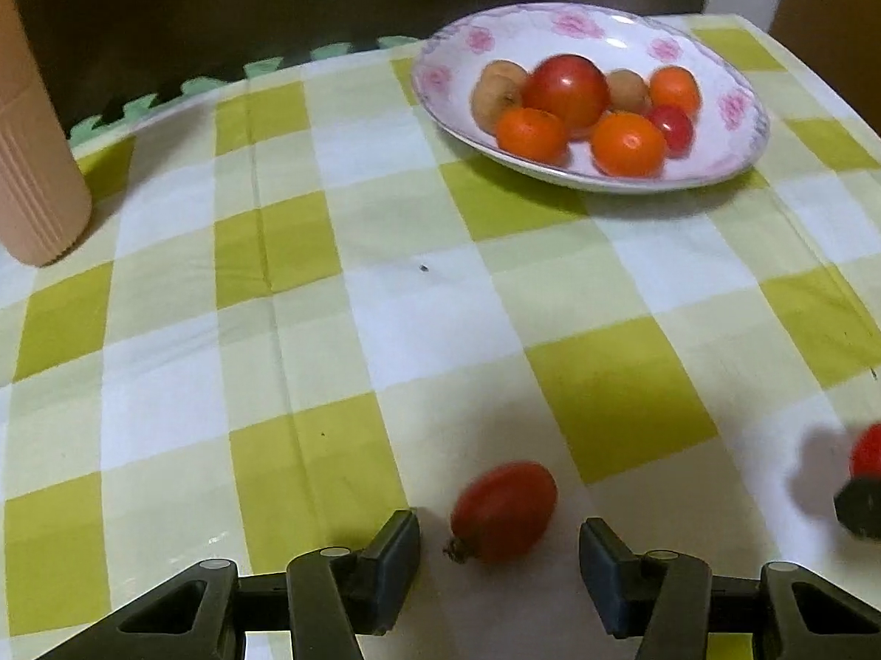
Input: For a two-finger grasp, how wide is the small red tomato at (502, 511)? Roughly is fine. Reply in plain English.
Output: Just about 0.03 meters.
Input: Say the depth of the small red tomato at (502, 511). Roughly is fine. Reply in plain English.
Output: Approximately 0.15 meters.
